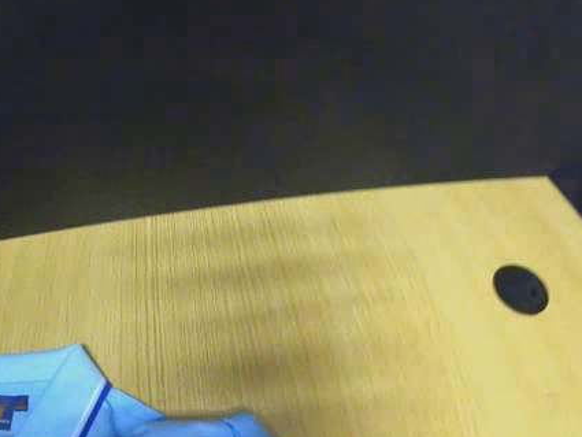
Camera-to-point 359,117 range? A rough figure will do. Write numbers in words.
Thirty-three centimetres.
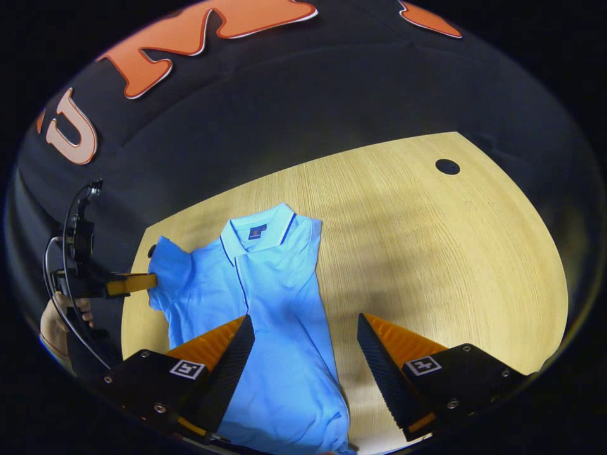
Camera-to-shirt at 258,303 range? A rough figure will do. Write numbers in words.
Twenty-nine centimetres.
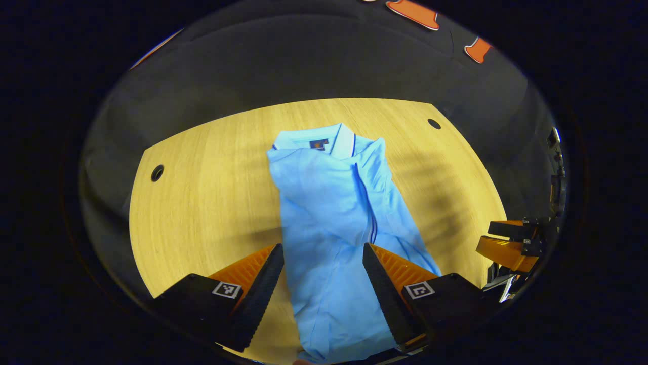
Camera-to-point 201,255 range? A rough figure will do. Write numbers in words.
Nineteen centimetres.
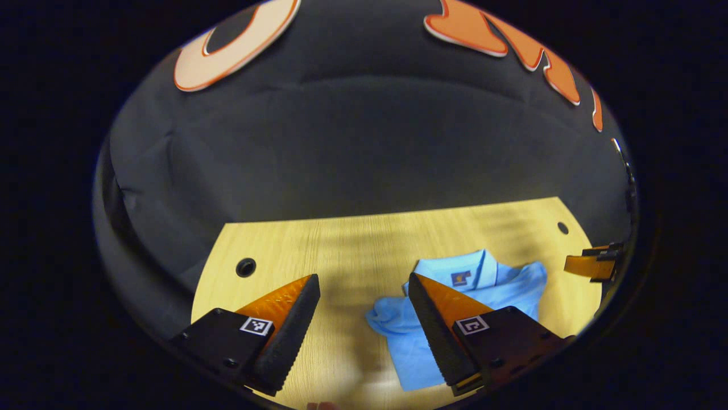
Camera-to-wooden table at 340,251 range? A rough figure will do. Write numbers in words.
Thirty-four centimetres.
